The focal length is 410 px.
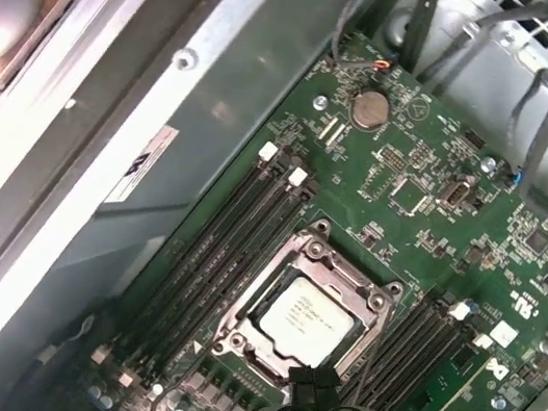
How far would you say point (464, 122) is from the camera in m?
0.232

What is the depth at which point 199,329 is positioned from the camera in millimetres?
243

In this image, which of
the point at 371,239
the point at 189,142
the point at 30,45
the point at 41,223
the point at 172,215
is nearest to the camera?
the point at 41,223

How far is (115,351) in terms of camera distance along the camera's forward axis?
0.238m

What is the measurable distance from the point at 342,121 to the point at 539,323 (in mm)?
167

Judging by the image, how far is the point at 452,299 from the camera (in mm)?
218

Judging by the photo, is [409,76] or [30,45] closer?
[409,76]

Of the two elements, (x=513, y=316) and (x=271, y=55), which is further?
(x=513, y=316)

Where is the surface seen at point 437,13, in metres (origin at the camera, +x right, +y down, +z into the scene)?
(0.098, -0.115, 0.248)

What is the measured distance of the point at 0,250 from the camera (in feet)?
0.307

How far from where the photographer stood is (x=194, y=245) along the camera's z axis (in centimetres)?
23.8

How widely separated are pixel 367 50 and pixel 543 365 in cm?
21.1

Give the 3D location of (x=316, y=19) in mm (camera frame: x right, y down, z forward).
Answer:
(19, -81, 182)

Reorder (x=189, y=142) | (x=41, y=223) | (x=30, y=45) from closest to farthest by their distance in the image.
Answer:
(x=41, y=223) < (x=189, y=142) < (x=30, y=45)

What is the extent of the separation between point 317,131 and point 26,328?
17.0cm

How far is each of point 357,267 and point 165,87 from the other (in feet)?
0.576

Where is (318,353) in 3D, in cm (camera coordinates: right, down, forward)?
(2.6, 8.6, 23.4)

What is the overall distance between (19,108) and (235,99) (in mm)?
182

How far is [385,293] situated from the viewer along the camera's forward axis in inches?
9.16

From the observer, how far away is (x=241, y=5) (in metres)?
0.089

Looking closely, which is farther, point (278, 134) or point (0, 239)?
point (278, 134)

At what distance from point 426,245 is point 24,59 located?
27.4 cm

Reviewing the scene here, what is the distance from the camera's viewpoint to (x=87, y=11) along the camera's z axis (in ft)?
0.872
